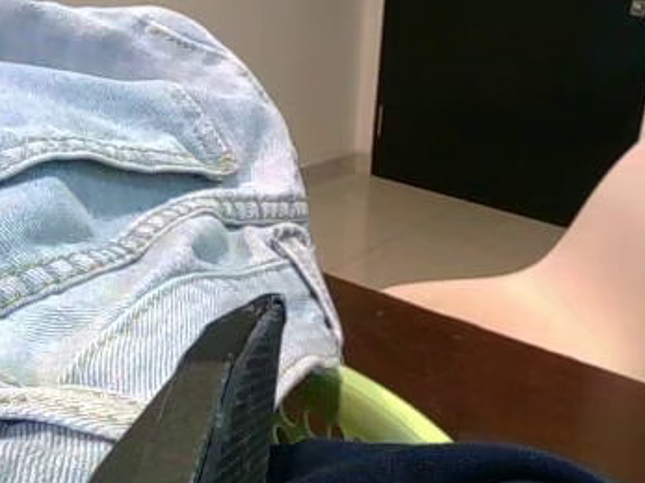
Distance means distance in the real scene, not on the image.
Work out how far the spot at column 28, row 279 is from the spot at column 82, row 169. Reply in plain English.

The estimated distance from the spot at column 82, row 169 to the spot at column 28, row 279 is 0.048 m.

What's the straight distance from the spot at column 125, row 153 over to the spot at column 80, row 229? Reply in plain English.

The distance separating the spot at column 125, row 153 and the spot at column 80, row 229 is roughly 0.036 m.

Let me know the depth of the spot at column 80, row 229. Reply in plain English.

From the viewpoint of this photo, the spot at column 80, row 229 is 0.225 m away.

depth from camera for the spot at column 82, row 169
Reply in plain English.

From the lens, the spot at column 82, row 169 is about 0.239 m away.

Give me the depth of the spot at column 28, row 331. Reply in plain English.

The camera sees the spot at column 28, row 331 at a depth of 0.193 m.

What's the depth of the spot at column 38, row 370 in this frame? Reply in plain English.

The estimated depth of the spot at column 38, row 370 from the camera is 0.183 m.

Compared with the spot at column 28, row 279, is the spot at column 125, row 153 farther from the camera? Yes or no?

yes

How far would I have to move to get from the spot at column 142, row 268 to the spot at column 38, row 370 in a straight line? Reply in plain English.

Straight-line distance, the spot at column 142, row 268 to the spot at column 38, row 370: 0.047 m.

